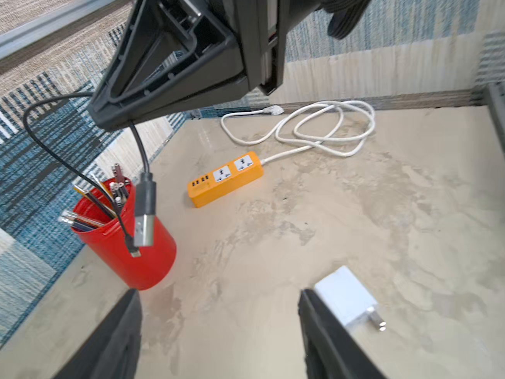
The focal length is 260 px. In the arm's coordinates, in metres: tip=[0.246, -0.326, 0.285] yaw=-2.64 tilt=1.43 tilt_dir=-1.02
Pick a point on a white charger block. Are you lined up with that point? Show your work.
White charger block: pixel (343, 301)
Going straight down, the gripper lands: below the image
Gap right in the image ≈ 0.054 m
Gap up in the image ≈ 0.104 m
Image right, in the arm's axes = (cos(yaw), sin(yaw)) = (cos(-2.64), sin(-2.64)) = (-0.877, -0.481)
Image up, in the arm's axes = (-sin(yaw), cos(yaw)) = (0.481, -0.877)
Move = gap right × image right + gap up × image up = 0.054 × (-0.877, -0.481) + 0.104 × (0.481, -0.877) = (0.003, -0.117) m
New position = tip + move = (0.246, -0.326) + (0.003, -0.117) = (0.249, -0.443) m
Length of the move = √(0.003² + (-0.117)²) = 0.117 m
Lined up (within 0.02 m)? 0.117 ≥ 0.02, so no
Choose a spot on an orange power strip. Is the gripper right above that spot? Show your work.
Orange power strip: pixel (226, 179)
Going straight down, the gripper lands: below the image
Gap right in the image ≈ -0.083 m
Gap up in the image ≈ 0.352 m
Image right, in the arm's axes = (cos(yaw), sin(yaw)) = (cos(-2.64), sin(-2.64)) = (-0.877, -0.481)
Image up, in the arm's axes = (-sin(yaw), cos(yaw)) = (0.481, -0.877)
Move = gap right × image right + gap up × image up = -0.083 × (-0.877, -0.481) + 0.352 × (0.481, -0.877) = (0.242, -0.269) m
New position = tip + move = (0.246, -0.326) + (0.242, -0.269) = (0.488, -0.595) m
Length of the move = √(0.242² + (-0.269)²) = 0.362 m
Lined up (within 0.02 m)? 0.362 ≥ 0.02, so no
